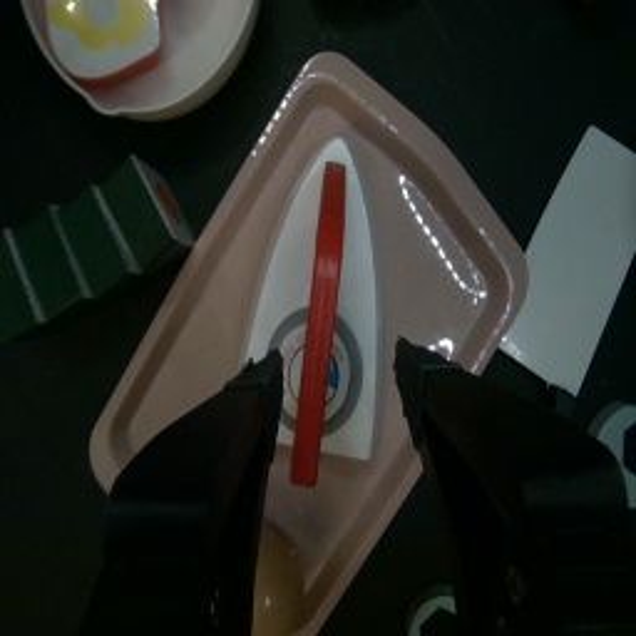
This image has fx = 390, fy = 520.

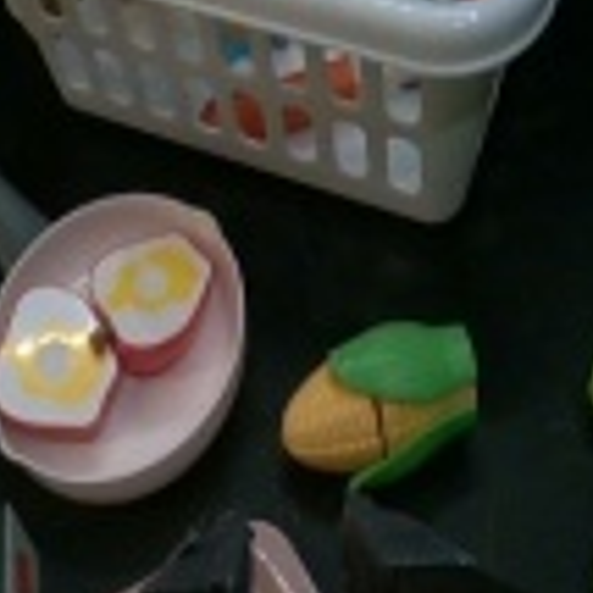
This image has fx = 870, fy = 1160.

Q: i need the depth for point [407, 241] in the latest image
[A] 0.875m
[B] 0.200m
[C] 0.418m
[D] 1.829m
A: C
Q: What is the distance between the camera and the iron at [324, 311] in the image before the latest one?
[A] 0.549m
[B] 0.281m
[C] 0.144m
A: C
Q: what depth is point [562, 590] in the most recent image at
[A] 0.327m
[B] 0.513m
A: A
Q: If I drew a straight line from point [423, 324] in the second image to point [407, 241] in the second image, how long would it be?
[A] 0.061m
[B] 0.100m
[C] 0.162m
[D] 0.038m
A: D
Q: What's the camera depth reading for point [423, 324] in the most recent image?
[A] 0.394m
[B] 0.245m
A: A
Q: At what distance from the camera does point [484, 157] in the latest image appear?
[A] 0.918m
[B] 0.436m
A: B
